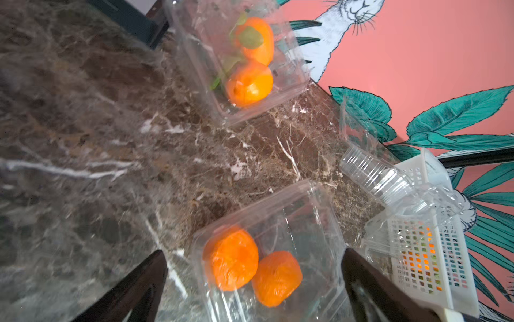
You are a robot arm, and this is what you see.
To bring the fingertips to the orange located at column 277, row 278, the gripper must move 2.7 centimetres to the right, 11.1 centimetres down and 5.6 centimetres forward.
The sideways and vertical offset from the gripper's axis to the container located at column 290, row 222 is 5.9 centimetres to the right and 12.5 centimetres down.
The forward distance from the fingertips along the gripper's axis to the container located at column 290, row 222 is 14.6 centimetres.
